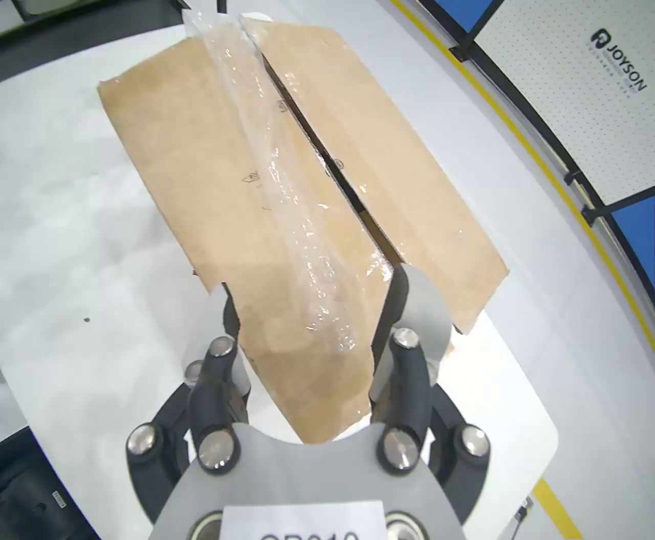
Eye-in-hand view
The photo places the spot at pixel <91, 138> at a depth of 12.5 inches.
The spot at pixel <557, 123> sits 57.8 inches from the camera.
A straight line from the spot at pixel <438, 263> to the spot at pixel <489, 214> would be 56.7 inches long.
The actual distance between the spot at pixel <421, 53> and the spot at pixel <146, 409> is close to 86.8 inches.
